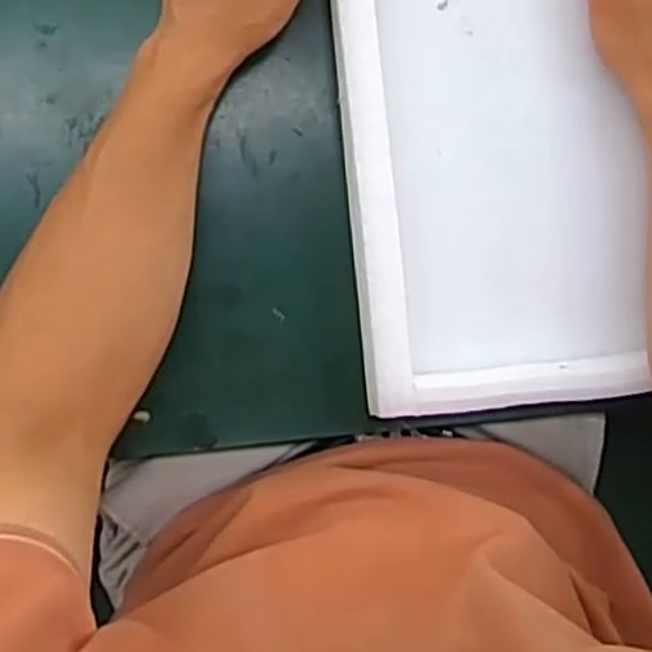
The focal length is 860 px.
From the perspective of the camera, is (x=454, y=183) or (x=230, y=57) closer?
(x=230, y=57)

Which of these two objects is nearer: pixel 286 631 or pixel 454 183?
pixel 286 631

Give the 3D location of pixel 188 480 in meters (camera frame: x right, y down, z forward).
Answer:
(-0.087, 0.096, 0.573)

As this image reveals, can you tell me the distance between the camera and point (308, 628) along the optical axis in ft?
1.307

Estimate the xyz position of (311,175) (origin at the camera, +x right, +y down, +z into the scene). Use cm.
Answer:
(-0.8, -9.0, 50.5)

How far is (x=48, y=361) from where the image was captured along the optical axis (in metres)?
0.424

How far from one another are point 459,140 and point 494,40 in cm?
6.3

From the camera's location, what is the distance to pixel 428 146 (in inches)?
19.63

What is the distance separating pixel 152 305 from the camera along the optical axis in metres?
0.461

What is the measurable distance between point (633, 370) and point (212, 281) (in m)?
0.250

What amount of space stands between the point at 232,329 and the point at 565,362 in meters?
0.196

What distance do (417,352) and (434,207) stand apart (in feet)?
0.281

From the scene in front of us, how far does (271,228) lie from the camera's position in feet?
1.671

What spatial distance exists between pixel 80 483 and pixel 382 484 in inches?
6.66

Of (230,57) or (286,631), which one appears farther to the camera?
(230,57)

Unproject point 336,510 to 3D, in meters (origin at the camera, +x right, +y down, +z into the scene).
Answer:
(0.007, 0.102, 0.504)

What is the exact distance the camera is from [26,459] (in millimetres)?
413

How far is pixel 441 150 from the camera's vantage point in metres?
0.499

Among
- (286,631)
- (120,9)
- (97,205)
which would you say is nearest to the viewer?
(286,631)

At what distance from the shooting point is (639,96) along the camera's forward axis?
47.2cm

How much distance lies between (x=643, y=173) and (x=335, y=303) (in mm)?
200

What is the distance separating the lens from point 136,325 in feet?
1.499

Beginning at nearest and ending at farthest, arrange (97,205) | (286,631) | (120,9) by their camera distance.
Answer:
(286,631), (97,205), (120,9)
